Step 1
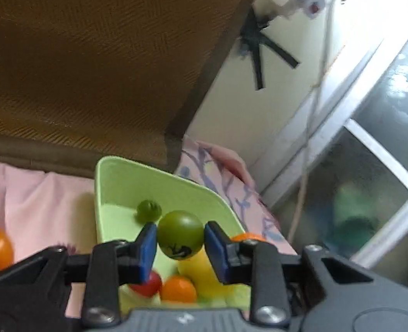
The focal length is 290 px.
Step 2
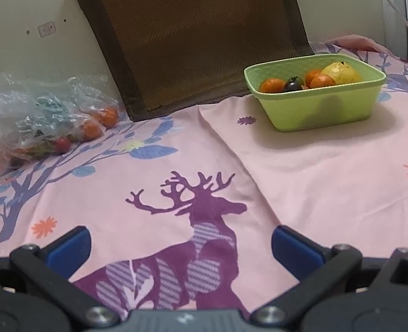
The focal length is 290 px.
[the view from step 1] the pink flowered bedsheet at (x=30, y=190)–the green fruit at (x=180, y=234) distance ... 17.8 centimeters
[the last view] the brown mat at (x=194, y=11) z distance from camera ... 45.5 centimeters
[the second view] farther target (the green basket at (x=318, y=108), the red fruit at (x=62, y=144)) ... The red fruit
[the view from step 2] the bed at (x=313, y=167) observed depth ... 25.7 centimeters
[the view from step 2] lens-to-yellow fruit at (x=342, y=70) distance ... 30.9 centimeters
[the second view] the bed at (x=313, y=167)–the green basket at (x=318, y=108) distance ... 7.8 centimeters
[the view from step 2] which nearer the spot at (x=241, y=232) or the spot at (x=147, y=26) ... The spot at (x=241, y=232)
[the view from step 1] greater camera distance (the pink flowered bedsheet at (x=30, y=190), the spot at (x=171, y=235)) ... The pink flowered bedsheet at (x=30, y=190)
